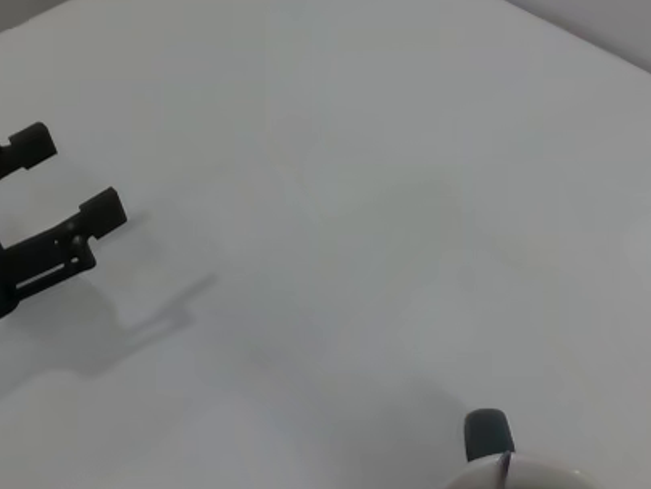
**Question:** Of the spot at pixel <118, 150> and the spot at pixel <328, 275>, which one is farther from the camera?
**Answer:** the spot at pixel <118, 150>

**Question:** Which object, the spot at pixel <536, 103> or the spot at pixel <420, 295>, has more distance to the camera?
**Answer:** the spot at pixel <536, 103>

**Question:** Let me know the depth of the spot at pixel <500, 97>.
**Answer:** 59.9 cm

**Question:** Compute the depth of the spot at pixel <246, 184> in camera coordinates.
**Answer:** 57.2 cm

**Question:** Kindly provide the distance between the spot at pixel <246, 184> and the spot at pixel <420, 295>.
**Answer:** 13.4 cm

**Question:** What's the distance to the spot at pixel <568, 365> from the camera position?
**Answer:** 46.3 cm

